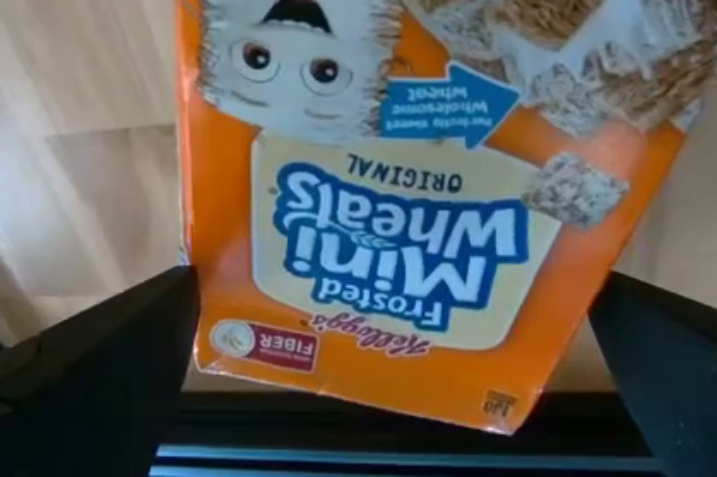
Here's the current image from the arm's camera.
fingers-to-orange cereal box at pixel <457, 41> vertical offset, tool frame = 50 millimetres up
the orange cereal box at pixel <457, 41> sideways distance from gripper = 4 millimetres to the right
